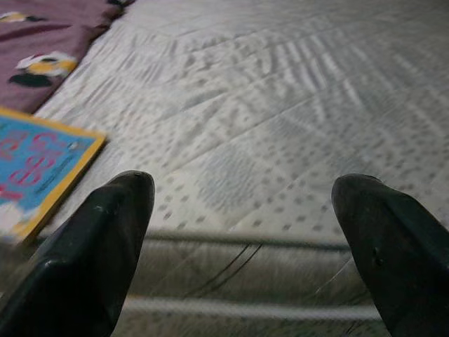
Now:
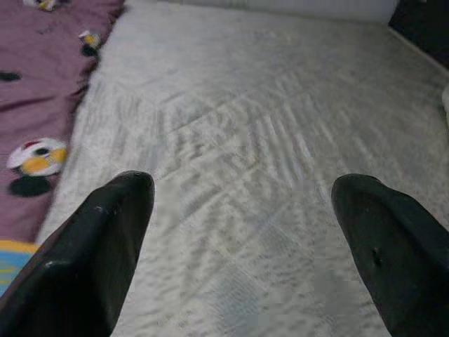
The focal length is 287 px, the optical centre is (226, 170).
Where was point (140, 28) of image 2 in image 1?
out of view
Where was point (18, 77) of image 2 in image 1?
[46, 19]
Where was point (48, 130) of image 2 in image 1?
[60, 47]
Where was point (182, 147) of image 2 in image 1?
[192, 63]
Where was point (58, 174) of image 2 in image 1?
[62, 77]
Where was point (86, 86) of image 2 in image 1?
[107, 26]
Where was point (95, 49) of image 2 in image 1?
[122, 4]
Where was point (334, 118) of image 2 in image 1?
[369, 44]
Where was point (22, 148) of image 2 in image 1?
[32, 57]
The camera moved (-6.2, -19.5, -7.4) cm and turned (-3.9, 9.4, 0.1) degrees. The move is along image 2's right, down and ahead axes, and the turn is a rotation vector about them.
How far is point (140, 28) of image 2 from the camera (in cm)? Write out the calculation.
Same point in image 1: out of view, so can't triangulate
Depth by eye ≈ 97.5 cm
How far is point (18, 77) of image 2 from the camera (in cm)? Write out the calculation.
Same point in image 1: (46, 19)
Lens distortion: small
With the camera's turn undone = (46, 19) rotated by (3.9, -9.4, -0.1) degrees = (-39, -29)
Parallax in y = -29 - 77 = -106 px
Pixels from centre = -29 - 170 = -199 px
Depth = (focal length × move down - pixels from centre × move ahead) / parallax = (287 × (-19.5) - (-199) × (-7.4)) / (-106) = (-5596.5 - 1472.6) / (-106) = -7069.1 / (-106) = 66.7 cm
